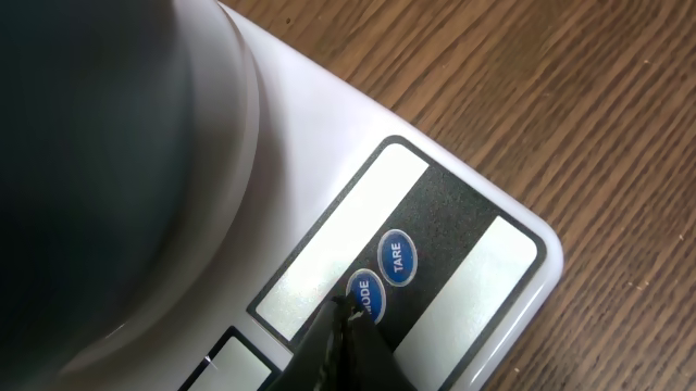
Is the TARE button at (x=397, y=257) narrow enough for the jaws at an opening of 1 in?
(A) No
(B) Yes
(B)
Camera directions only: what left/right, up/down and forward/back move takes the TARE button at (x=397, y=257) to the MODE button at (x=369, y=291)?
0.3 in left; 0.4 in down; 0.0 in back
